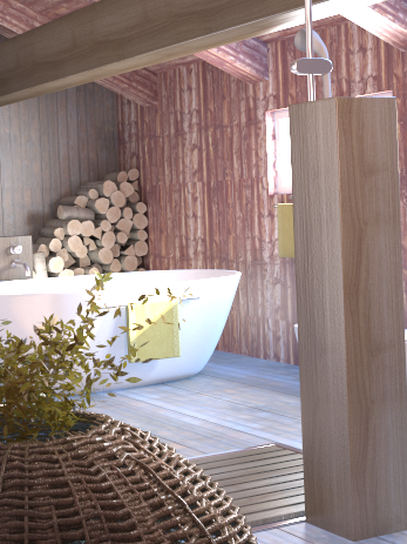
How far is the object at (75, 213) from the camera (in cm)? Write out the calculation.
Edge pixels: (57, 212), (94, 214)
True size: about 31.2 cm
Size in the image = sqrt((94 - 57)^2 + (214 - 212)^2) = 37 px
Focal length: about 1040 px
Distance from the camera = focal length * true size / size in the image = 1040 * 31.2 / 37 = 877.0 cm
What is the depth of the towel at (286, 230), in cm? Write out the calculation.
Edge pixels: (284, 202), (286, 257)
True size: about 36.1 cm
Size in the image = sqrt((286 - 284)^2 + (257 - 202)^2) = 55 px
Distance from the camera = focal length * true size / size in the image = 1040 * 36.1 / 55 = 682.6 cm
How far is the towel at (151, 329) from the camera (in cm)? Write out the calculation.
Edge pixels: (152, 299), (152, 359)
True size: about 36.3 cm
Size in the image = 359 - 299 = 60 px
Distance from the camera = focal length * true size / size in the image = 1040 * 36.3 / 60 = 629.2 cm
